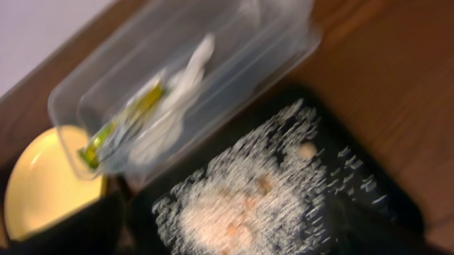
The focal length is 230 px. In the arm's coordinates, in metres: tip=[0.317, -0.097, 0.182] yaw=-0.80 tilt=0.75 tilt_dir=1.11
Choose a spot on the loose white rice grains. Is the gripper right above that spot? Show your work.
Loose white rice grains: pixel (247, 205)
Spot straight below the gripper: (273, 197)
Error right in the image ≈ -0.031 m
Error up in the image ≈ -0.010 m
Image right, in the arm's axes = (cos(yaw), sin(yaw)) = (cos(-0.80), sin(-0.80)) = (0.697, -0.717)
Image up, in the arm's axes = (-sin(yaw), cos(yaw)) = (0.717, 0.697)
Move = error right × image right + error up × image up = -0.031 × (0.697, -0.717) + (-0.010) × (0.717, 0.697) = (-0.029, 0.015) m
Goal = tip + move = (0.317, -0.097) + (-0.029, 0.015) = (0.288, -0.082) m
Distance to move = √((-0.029)² + 0.015²) = 0.033 m
Lined up (within 0.02 m)? 0.033 ≥ 0.02, so no
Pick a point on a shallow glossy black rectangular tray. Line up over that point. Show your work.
Shallow glossy black rectangular tray: pixel (369, 176)
Spot straight below the gripper: (273, 197)
Error right in the image ≈ 0.103 m
Error up in the image ≈ 0.023 m
Image right, in the arm's axes = (cos(yaw), sin(yaw)) = (cos(-0.80), sin(-0.80)) = (0.697, -0.717)
Image up, in the arm's axes = (-sin(yaw), cos(yaw)) = (0.717, 0.697)
Move = error right × image right + error up × image up = 0.103 × (0.697, -0.717) + 0.023 × (0.717, 0.697) = (0.088, -0.058) m
Goal = tip + move = (0.317, -0.097) + (0.088, -0.058) = (0.405, -0.155) m
Distance to move = √(0.088² + (-0.058)²) = 0.105 m
Lined up before the move (within 0.02 m)? 0.105 ≥ 0.02, so no
